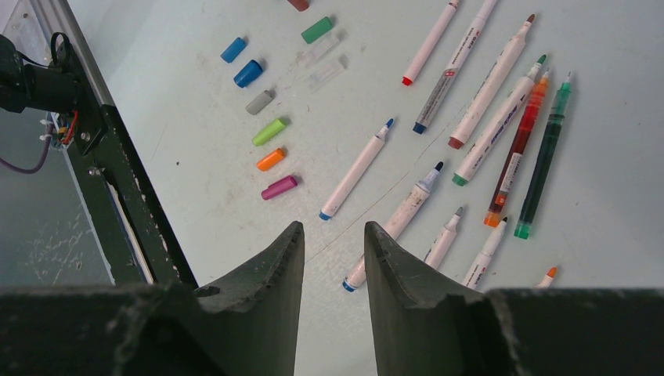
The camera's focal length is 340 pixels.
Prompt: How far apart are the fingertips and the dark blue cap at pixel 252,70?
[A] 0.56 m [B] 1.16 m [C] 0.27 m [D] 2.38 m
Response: C

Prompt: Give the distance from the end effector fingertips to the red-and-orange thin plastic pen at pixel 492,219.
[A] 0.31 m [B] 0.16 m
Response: B

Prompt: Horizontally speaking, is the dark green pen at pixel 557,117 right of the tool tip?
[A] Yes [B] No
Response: A

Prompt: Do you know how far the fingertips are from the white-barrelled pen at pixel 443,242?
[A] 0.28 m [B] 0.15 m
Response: B

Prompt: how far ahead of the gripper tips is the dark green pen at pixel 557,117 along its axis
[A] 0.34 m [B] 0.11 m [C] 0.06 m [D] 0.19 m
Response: B

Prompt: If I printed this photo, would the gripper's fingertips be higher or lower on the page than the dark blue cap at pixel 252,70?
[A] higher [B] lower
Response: B

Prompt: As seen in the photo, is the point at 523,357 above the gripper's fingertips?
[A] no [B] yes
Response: A

